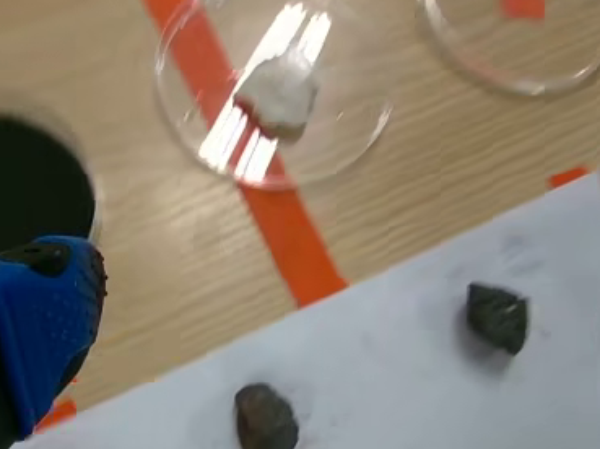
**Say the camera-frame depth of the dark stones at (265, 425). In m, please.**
The dark stones at (265, 425) sit about 0.193m away.

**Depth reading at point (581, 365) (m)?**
0.236m, roughly.

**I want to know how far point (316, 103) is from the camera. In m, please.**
About 0.256m from the camera.

